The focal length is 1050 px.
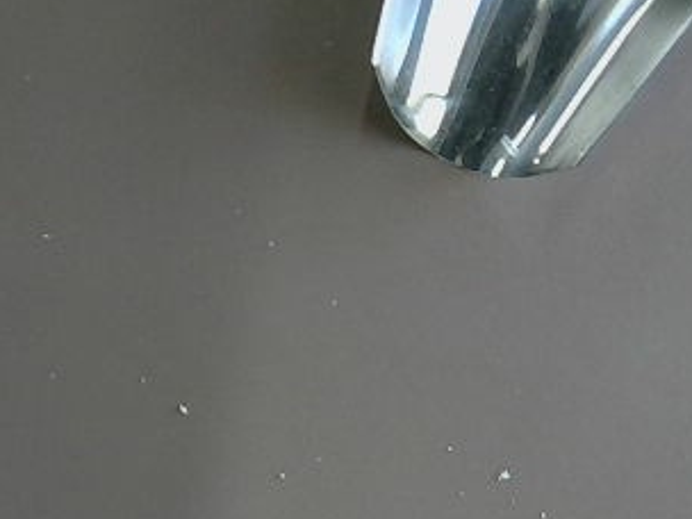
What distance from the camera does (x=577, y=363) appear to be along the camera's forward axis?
32.9 centimetres

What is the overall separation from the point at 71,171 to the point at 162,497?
106 millimetres

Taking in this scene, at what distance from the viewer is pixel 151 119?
33.1 centimetres

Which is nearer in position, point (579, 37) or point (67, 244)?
point (579, 37)

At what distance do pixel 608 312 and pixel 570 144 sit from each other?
0.055 meters

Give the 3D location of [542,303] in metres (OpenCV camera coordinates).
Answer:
(0.062, 0.014, 0.329)

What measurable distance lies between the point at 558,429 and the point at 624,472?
0.025 meters

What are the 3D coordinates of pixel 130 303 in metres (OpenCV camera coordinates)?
(-0.067, 0.014, 0.330)

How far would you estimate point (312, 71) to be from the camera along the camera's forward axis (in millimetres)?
332

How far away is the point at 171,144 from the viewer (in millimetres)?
331

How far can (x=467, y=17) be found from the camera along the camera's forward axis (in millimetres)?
312

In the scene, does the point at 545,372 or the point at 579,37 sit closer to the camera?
the point at 579,37

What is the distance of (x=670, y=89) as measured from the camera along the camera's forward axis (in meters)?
0.330

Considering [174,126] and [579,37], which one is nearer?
[579,37]

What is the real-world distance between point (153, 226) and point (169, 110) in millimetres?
36

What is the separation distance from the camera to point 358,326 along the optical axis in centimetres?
33.0

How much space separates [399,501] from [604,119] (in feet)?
0.434

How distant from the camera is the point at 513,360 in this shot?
329 mm

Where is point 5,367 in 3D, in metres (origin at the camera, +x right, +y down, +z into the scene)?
(-0.107, 0.034, 0.330)

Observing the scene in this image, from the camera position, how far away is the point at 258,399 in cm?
32.9

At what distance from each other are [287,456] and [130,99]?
12.1cm
